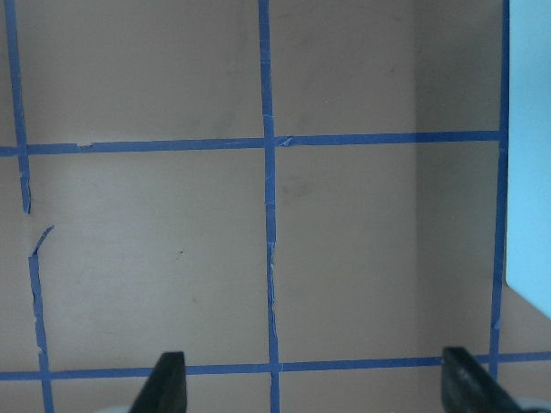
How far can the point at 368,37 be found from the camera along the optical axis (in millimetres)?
408

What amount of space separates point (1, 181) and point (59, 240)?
0.08 m

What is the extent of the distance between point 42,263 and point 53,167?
10.2 centimetres

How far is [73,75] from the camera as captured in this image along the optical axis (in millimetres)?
413

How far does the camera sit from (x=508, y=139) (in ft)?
1.38

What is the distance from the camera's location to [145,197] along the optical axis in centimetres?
43.1

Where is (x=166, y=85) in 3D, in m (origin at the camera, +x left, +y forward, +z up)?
(0.107, 0.415, 0.119)

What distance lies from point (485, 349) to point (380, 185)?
8.59 inches

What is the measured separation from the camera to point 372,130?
0.42 m

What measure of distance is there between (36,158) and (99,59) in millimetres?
118

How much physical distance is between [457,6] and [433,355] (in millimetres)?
363

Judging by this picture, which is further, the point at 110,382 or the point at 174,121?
the point at 110,382

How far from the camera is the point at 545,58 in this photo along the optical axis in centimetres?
35.0

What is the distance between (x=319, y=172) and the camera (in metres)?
0.43

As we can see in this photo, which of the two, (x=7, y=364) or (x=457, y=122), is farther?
(x=7, y=364)

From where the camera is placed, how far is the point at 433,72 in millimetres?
413

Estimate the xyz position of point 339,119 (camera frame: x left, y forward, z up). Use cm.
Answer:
(-6.4, 42.0, 8.8)

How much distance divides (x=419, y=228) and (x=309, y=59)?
20.6cm

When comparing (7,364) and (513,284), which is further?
(7,364)

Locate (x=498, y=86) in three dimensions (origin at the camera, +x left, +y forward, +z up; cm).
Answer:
(-22.4, 41.5, 12.0)

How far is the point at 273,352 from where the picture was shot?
0.46 metres
